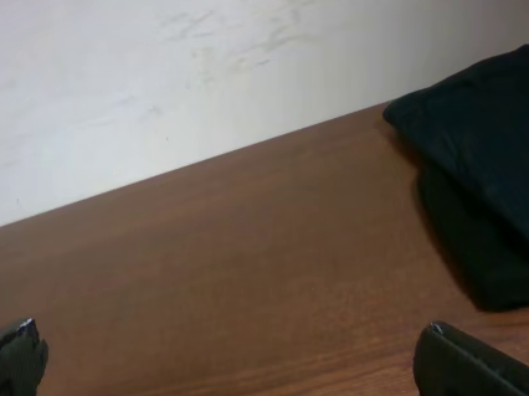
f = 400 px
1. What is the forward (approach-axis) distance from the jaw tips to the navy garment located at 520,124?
12.3 in
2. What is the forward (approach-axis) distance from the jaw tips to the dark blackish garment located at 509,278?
5.9 in
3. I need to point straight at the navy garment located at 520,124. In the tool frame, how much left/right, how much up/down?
11.1 in to the right, 1.2 in down
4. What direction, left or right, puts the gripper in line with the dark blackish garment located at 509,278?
right
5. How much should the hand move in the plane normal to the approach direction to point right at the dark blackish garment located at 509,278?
7.4 in to the right, 3.7 in down
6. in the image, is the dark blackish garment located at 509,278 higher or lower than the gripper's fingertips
higher
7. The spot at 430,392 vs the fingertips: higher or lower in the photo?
lower
